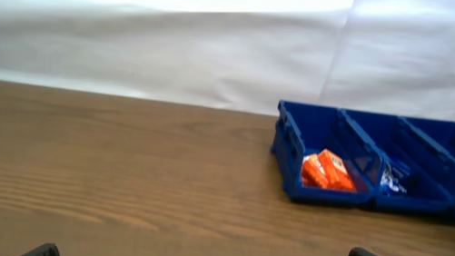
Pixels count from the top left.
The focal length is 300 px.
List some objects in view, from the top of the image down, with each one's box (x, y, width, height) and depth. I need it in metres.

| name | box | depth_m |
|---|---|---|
| blue plastic bin | [272, 101, 110, 104] | 0.480 |
| orange snack packet | [318, 149, 38, 43] | 0.374 |
| orange snack packet | [301, 154, 27, 34] | 0.391 |

